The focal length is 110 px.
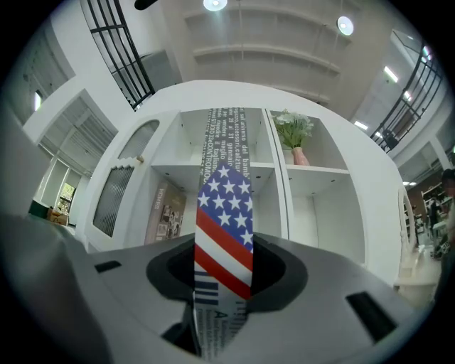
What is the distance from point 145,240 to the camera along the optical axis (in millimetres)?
262

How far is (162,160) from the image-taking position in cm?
36.8

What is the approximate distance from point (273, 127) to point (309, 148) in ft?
0.932

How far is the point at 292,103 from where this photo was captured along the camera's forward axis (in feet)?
2.852

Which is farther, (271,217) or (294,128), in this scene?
(294,128)

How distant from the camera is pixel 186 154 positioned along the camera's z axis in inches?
21.86

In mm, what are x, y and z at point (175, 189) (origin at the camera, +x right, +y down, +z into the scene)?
(-208, 36, 405)

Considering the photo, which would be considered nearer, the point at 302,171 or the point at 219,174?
the point at 219,174

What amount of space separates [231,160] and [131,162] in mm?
414

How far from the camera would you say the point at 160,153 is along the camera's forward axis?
0.349 m

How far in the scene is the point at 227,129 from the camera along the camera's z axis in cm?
10.3

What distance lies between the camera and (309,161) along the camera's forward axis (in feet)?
1.541

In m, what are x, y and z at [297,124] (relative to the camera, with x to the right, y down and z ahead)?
(0.280, -0.222, 0.355)

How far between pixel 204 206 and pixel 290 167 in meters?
0.271

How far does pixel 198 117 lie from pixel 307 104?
4.061 feet

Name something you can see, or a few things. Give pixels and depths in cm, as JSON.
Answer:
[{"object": "book", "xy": [165, 214], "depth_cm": 33.5}]

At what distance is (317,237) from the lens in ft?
1.192
